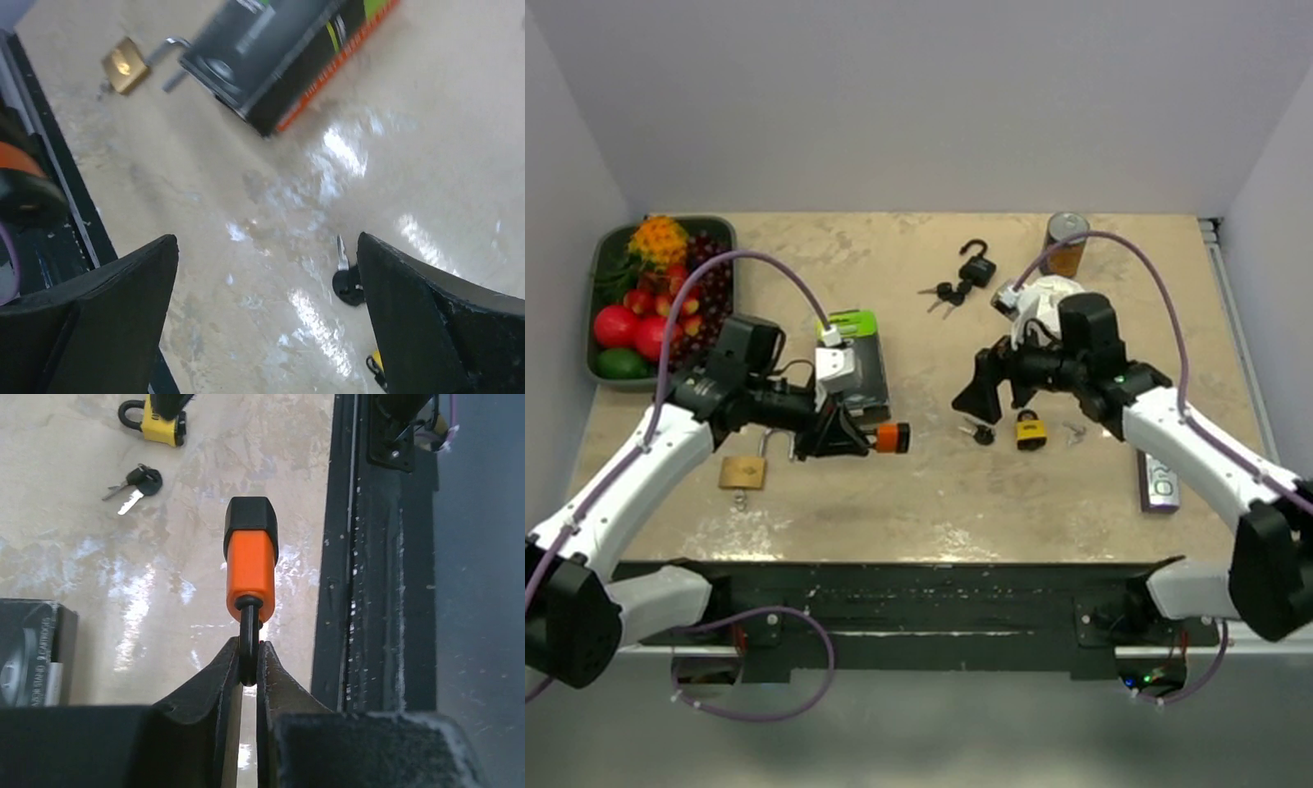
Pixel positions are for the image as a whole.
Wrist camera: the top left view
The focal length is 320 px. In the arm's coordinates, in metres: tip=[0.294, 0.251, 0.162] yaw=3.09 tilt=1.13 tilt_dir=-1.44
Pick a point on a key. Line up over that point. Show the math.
Key: at (348, 280)
Spot straight below the gripper: (330, 257)
Gap right in the image: about 0.017 m
Gap up in the image: about -0.019 m
Image right, in the arm's axes = (cos(yaw), sin(yaw)) = (cos(3.09), sin(3.09)) = (-0.999, 0.052)
Image up, in the arm's axes = (-sin(yaw), cos(yaw)) = (-0.052, -0.999)
Move = gap right * image right + gap up * image up = 0.017 * (-0.999, 0.052) + (-0.019) * (-0.052, -0.999) = (-0.016, 0.020) m
New position = tip + move = (0.294, 0.251) + (-0.016, 0.020) = (0.278, 0.271) m
Length of the move = sqrt((-0.016)^2 + 0.020^2) = 0.026 m
Lined up to begin with (within 0.02 m)? 0.026 >= 0.02, so no
